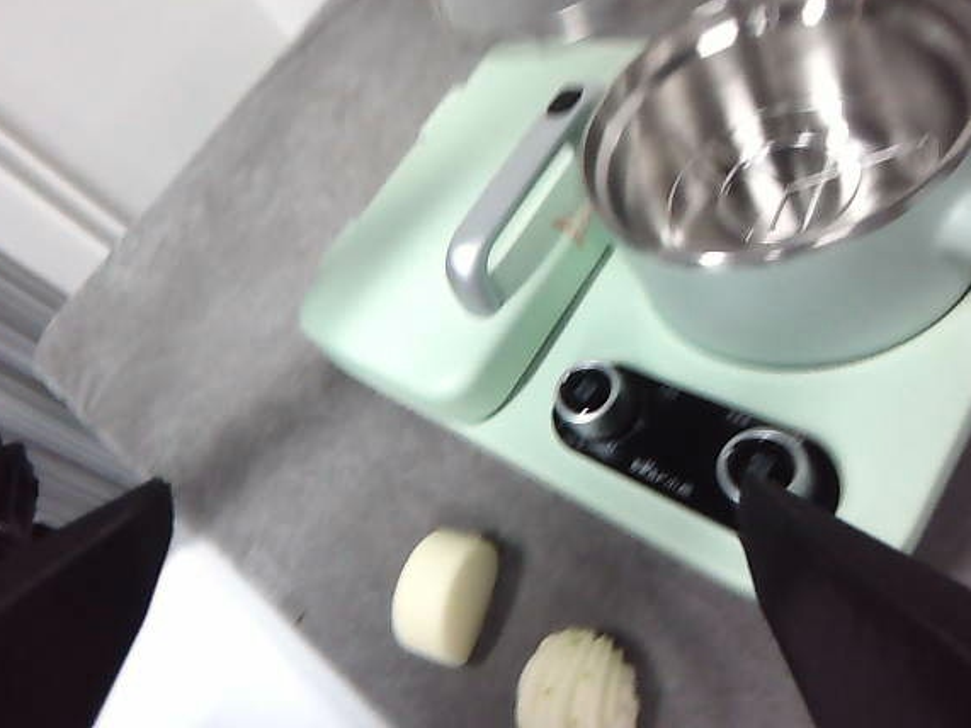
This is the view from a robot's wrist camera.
**Question:** fingertips to the smooth plain roll located at [449, 574], forward component along the gripper's pointing direction only?
**Answer:** 20.5 cm

**Question:** What's the horizontal offset of the smooth plain roll located at [449, 574] from the tool tip in this view?
**Answer:** 0.3 cm to the left

